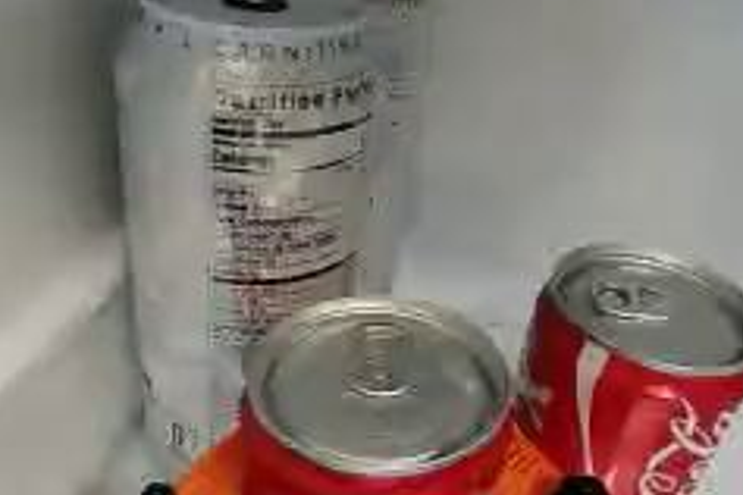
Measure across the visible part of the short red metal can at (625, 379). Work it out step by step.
Physical size ≈ 5.4 cm
Opposite edges: (531, 325), (726, 437)
Apparent size = √((726 - 531)² + (437 - 325)²) = 225 px
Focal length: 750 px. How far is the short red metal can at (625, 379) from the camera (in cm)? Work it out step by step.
Depth = focal length × physical size / apparent size = 750 × 5.4 / 225 = 18.0 cm
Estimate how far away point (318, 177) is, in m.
0.19
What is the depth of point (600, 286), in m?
0.19
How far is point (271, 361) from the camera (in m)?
0.14
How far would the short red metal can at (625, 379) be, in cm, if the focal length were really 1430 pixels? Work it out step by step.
Depth = focal length × physical size / apparent size = 1430 × 5.4 / 225 = 34.3 cm
